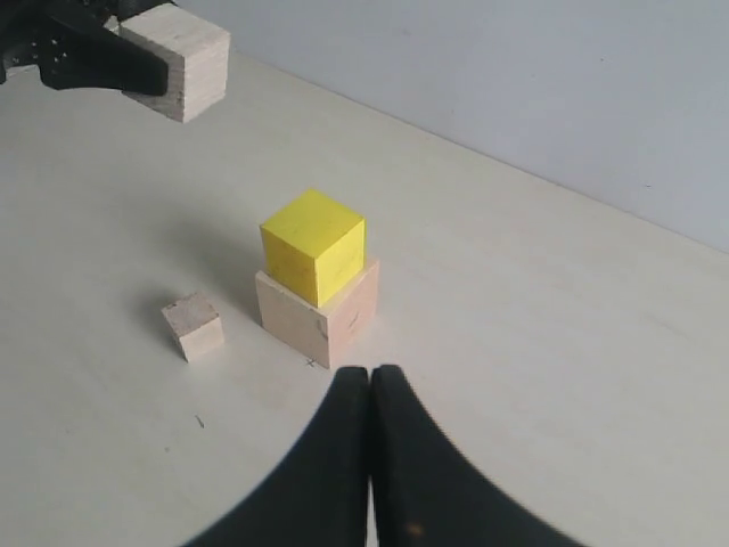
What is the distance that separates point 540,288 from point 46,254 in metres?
0.524

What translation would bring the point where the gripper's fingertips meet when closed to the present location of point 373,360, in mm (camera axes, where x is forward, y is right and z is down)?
(403, 8, 67)

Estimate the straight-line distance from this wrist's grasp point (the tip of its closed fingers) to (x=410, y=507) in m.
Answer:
0.053

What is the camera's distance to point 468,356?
1.732 ft

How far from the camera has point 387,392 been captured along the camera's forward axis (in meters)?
0.101

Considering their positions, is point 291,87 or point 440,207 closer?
point 440,207

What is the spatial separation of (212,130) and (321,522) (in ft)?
2.498

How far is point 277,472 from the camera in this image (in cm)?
7.7

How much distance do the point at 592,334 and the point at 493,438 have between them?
0.156 meters

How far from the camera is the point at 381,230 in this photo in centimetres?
64.3

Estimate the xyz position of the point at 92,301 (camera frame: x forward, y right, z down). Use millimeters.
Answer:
(563, -268, 49)

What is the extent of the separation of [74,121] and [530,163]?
2.007 ft

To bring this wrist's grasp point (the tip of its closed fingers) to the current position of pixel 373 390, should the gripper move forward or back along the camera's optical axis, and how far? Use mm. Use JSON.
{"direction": "back", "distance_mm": 18}

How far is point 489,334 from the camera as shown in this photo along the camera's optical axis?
546mm

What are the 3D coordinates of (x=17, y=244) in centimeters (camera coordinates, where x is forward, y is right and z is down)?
(61.3, -37.3, -0.9)

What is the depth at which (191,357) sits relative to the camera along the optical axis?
1.689 feet

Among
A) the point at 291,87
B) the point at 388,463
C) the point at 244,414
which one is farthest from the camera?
the point at 291,87

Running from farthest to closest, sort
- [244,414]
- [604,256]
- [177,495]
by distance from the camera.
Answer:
[604,256]
[244,414]
[177,495]

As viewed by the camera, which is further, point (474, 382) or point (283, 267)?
point (474, 382)

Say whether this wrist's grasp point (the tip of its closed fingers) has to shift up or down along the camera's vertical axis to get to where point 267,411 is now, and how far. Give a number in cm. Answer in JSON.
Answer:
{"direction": "down", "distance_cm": 10.4}

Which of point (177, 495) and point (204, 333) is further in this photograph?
point (204, 333)

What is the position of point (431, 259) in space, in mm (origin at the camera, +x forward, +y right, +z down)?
(614, 75, 7)

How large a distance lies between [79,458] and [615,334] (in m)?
0.490

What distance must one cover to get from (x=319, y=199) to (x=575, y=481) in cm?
30.5

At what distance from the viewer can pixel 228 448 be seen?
1.519ft

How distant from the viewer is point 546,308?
57.0 centimetres

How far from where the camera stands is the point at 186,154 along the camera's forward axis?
73.2 cm
